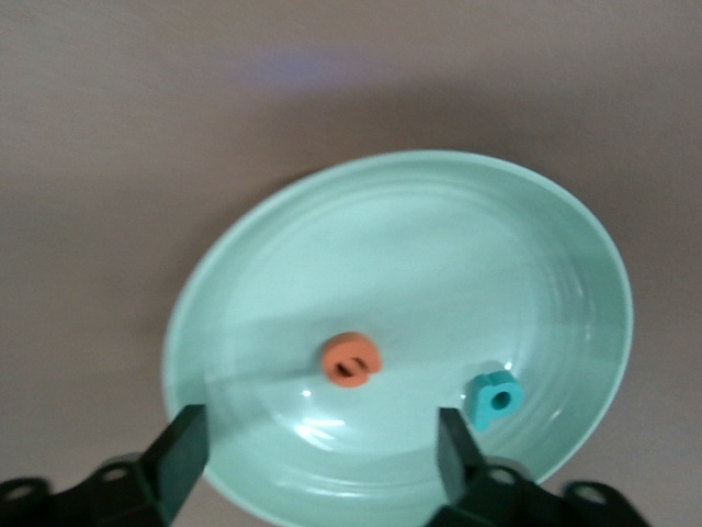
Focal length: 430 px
Which is nearer in depth, the spot at 467,356 or the spot at 468,486?
the spot at 468,486
Distance, the spot at 640,192 to the spot at 467,356?
about 10.6 cm
Could you estimate how far the spot at 640,192 is from the camera?
about 18.4 cm
Tell me which of the spot at 302,62 and the spot at 494,321 is more distant from the lens.
the spot at 494,321
